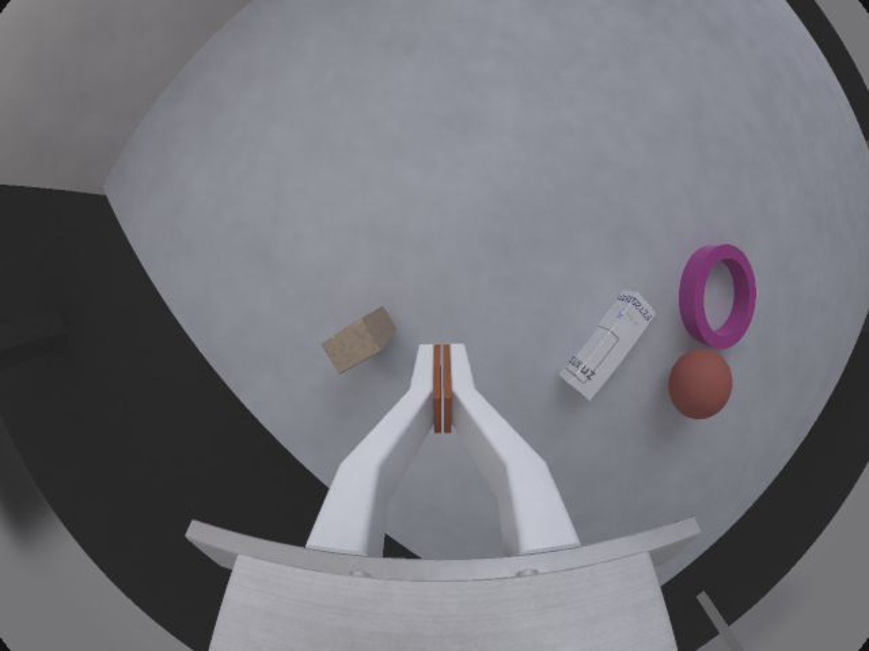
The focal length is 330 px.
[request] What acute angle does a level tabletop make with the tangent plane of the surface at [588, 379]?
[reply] about 0°
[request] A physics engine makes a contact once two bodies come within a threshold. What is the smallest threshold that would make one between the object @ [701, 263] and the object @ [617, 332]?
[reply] about 4.7 cm
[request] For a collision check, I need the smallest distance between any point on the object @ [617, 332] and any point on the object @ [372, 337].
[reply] about 14.3 cm
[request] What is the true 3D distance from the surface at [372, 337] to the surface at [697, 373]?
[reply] about 26.3 cm
